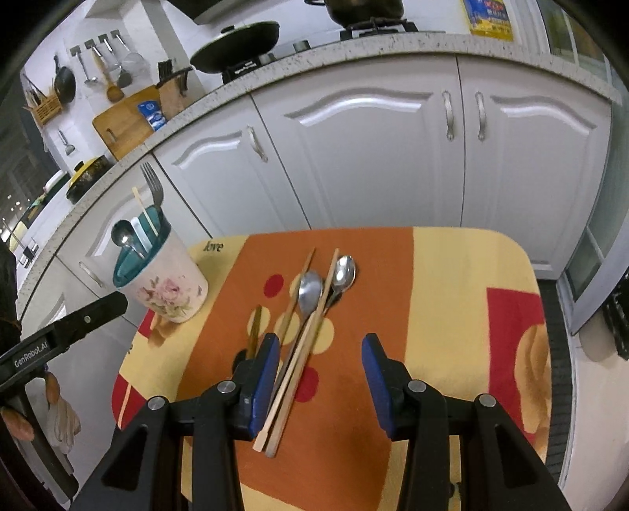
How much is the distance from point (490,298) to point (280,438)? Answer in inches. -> 10 inches
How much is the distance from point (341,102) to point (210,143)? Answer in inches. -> 15 inches
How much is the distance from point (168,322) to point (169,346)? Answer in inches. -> 2 inches
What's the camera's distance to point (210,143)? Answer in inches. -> 22 inches
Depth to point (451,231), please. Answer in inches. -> 11 inches
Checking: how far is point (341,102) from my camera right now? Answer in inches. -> 16 inches
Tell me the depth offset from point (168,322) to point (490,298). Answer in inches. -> -5 inches
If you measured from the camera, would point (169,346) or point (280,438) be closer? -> Point (280,438)
